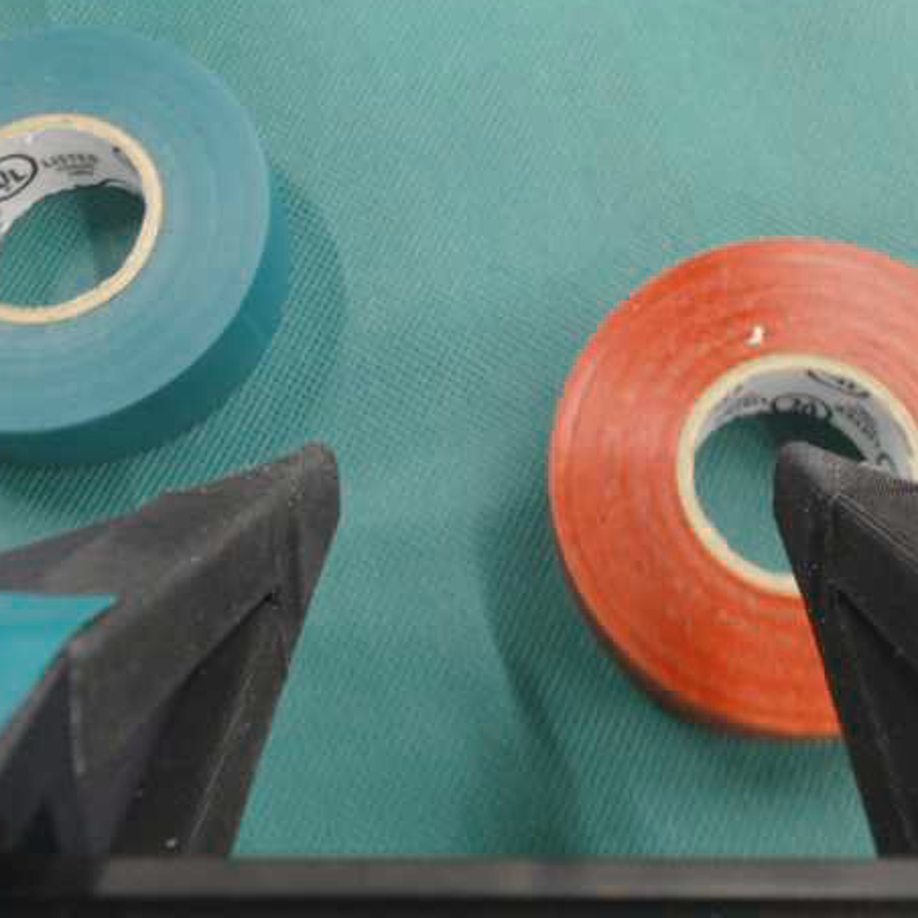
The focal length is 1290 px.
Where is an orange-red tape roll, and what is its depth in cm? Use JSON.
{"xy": [827, 330], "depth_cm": 19.3}
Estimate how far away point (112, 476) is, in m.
0.208
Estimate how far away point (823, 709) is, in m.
0.175
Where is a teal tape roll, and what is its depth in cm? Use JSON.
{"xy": [92, 378], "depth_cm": 19.3}
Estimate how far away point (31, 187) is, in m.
0.219
